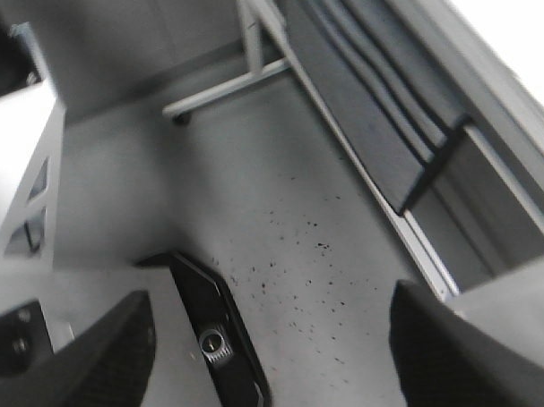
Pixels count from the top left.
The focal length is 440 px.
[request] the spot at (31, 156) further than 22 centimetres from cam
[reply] Yep.
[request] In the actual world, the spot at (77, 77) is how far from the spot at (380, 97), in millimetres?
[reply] 815 millimetres.
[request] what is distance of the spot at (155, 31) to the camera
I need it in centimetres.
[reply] 103.9 centimetres.
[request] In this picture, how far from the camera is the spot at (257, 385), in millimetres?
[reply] 896 millimetres.
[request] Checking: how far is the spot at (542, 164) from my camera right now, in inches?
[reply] 12.9 inches.
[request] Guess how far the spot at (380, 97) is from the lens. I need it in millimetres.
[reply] 557 millimetres.
